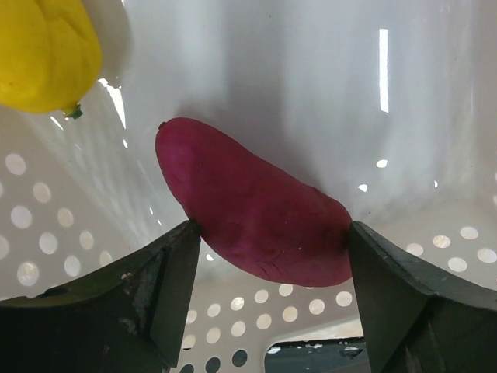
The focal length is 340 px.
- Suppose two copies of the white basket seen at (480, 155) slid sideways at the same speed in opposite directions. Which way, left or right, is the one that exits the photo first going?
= right
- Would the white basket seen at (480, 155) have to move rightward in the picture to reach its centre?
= no
